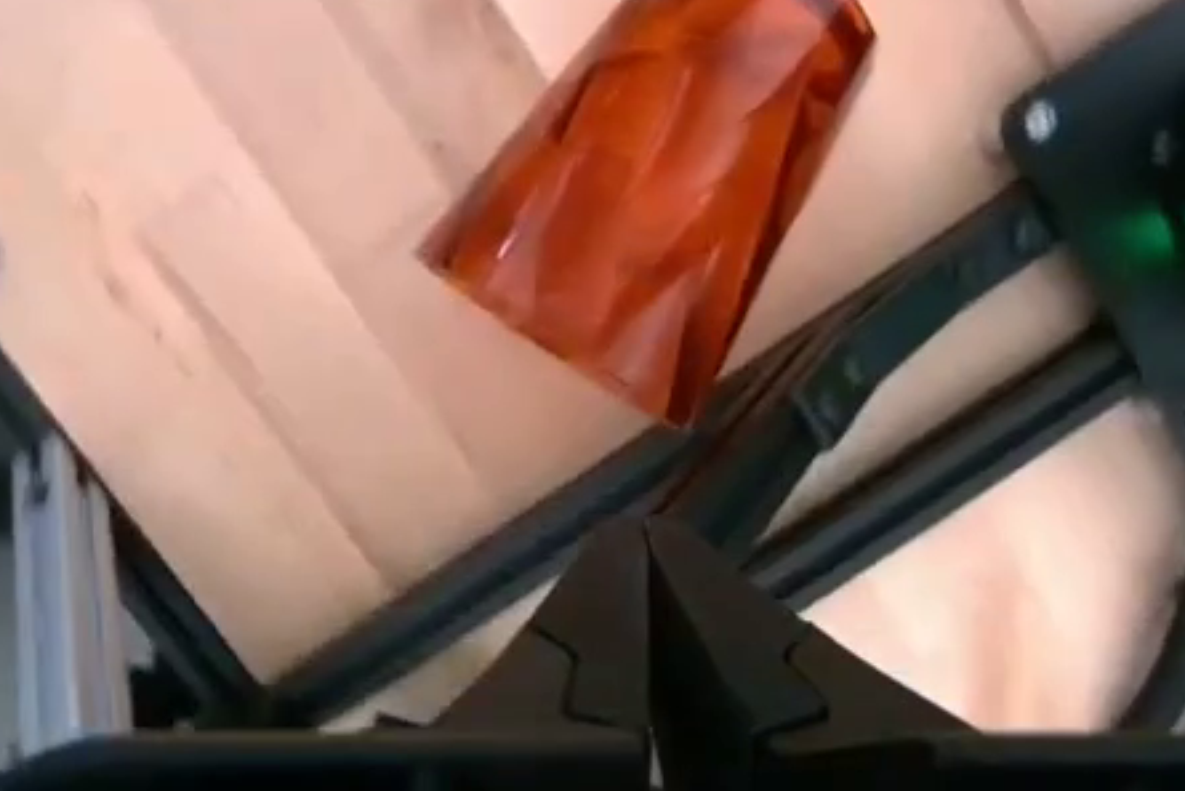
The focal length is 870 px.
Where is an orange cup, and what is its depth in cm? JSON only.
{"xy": [611, 235], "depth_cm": 20.5}
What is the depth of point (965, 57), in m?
0.27
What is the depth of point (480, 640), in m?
0.27
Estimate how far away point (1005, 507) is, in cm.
29.0
